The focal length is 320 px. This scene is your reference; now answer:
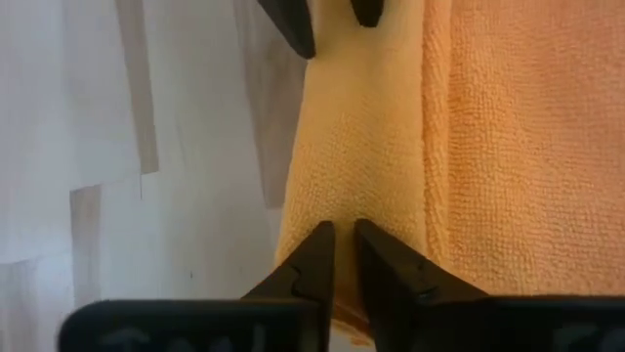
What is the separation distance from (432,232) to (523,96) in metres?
0.06

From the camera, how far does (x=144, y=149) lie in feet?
0.44

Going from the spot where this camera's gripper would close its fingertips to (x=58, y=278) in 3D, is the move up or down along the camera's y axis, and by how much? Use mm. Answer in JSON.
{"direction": "down", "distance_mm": 24}

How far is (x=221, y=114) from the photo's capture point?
5.22 inches

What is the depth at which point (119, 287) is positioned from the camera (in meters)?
0.13

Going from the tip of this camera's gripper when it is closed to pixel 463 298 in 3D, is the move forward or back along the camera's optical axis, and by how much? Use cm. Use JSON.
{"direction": "back", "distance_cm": 5.2}

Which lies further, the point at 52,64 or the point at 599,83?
the point at 52,64

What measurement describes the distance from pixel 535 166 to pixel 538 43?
0.156 ft

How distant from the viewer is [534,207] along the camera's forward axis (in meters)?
0.10

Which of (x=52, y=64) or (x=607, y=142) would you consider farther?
(x=52, y=64)

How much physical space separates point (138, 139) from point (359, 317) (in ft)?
0.38

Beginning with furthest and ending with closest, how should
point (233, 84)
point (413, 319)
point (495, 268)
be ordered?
point (233, 84) → point (495, 268) → point (413, 319)

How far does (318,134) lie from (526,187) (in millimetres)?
73

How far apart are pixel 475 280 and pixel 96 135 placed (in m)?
0.16

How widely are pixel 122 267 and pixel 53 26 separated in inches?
4.81

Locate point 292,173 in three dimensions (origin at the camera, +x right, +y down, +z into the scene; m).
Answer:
(-0.007, -0.001, 0.109)

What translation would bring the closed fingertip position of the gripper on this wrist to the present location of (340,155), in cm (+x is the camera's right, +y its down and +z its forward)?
(-0.2, -2.6, -0.4)

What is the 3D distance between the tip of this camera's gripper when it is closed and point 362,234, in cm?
1.6

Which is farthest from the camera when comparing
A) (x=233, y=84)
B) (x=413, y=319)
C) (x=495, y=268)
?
(x=233, y=84)

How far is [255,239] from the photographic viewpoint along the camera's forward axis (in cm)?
12.3

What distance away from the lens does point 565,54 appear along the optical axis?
11.4cm

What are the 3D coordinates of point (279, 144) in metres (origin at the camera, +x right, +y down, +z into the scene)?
(-0.013, -0.013, 0.127)

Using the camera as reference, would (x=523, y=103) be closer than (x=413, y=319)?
No

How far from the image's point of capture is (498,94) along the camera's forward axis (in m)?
0.11

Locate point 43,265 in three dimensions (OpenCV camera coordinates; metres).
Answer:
(-0.115, 0.038, 0.133)

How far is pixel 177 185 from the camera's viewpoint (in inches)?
5.14

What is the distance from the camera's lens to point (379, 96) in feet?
0.36
